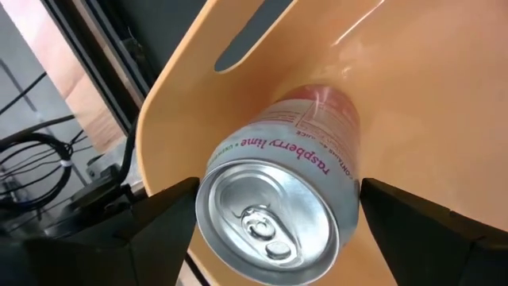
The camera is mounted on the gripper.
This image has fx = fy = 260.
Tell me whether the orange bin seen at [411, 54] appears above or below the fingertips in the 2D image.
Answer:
above
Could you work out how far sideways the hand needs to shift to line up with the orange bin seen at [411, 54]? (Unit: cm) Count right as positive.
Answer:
+8.9
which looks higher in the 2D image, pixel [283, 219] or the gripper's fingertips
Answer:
the gripper's fingertips
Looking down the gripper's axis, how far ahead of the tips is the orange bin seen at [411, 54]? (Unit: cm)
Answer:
7.8
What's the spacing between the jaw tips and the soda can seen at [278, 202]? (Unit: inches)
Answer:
0.7
